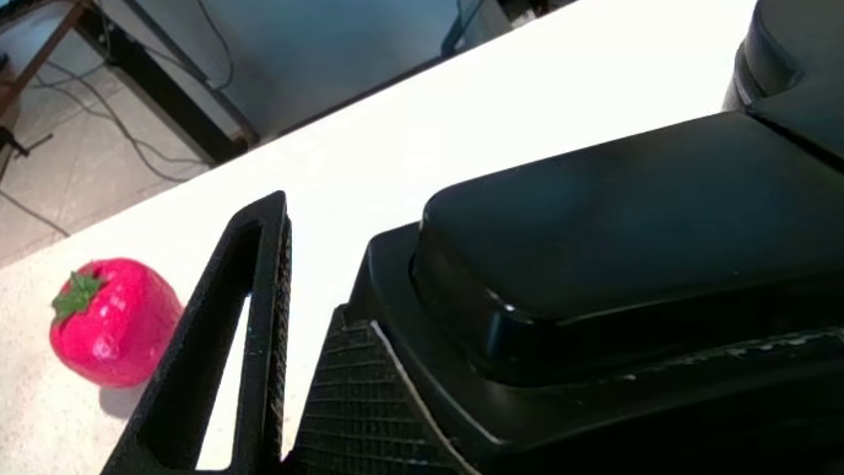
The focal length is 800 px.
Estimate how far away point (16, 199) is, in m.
2.701
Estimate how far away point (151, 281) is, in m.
0.471
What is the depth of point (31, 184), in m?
2.676
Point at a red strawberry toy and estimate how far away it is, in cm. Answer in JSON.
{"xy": [111, 322], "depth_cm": 45.2}
